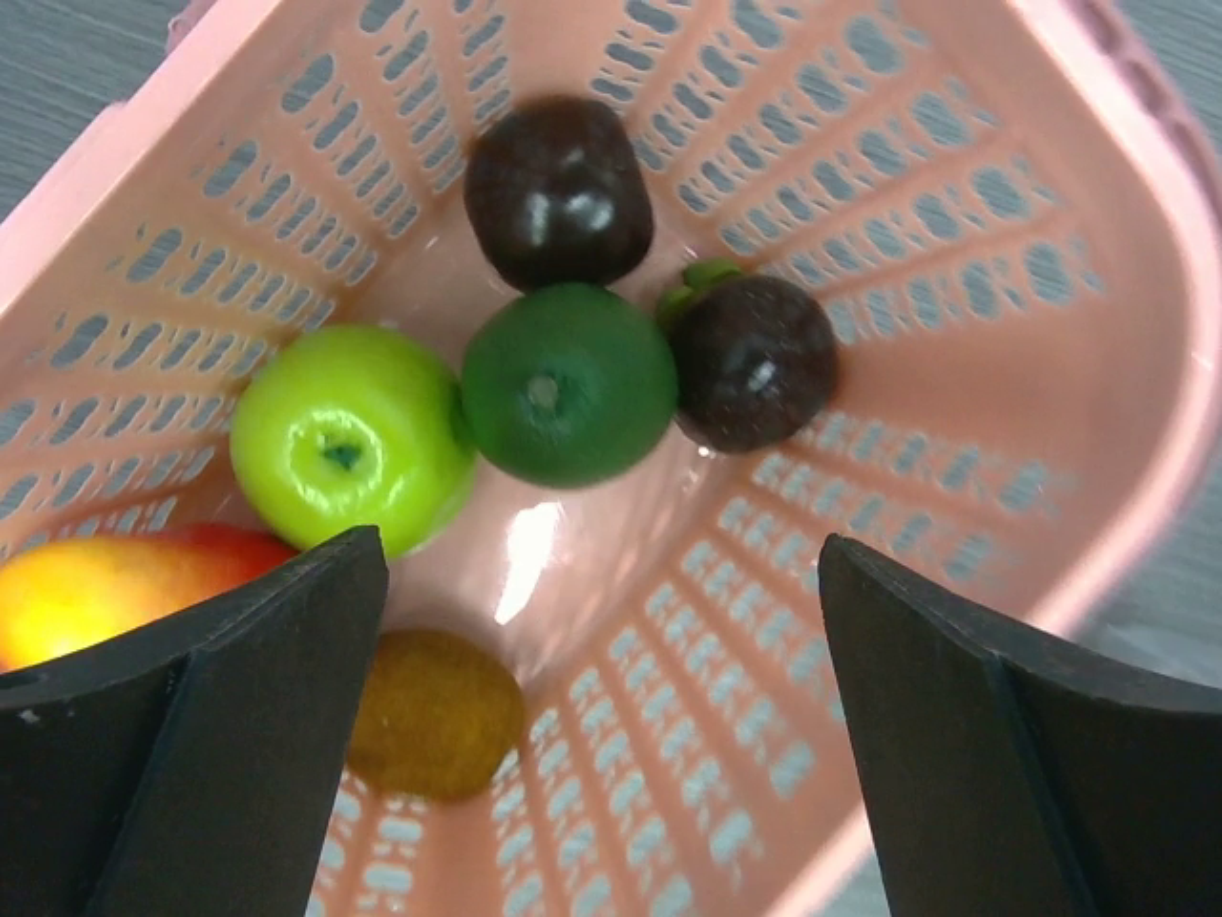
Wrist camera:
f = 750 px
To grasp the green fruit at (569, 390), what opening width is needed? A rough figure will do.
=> 7 cm
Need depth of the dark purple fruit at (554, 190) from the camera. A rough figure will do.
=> 24 cm
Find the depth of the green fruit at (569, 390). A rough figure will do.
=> 21 cm
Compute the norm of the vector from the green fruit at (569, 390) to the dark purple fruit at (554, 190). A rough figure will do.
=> 7 cm
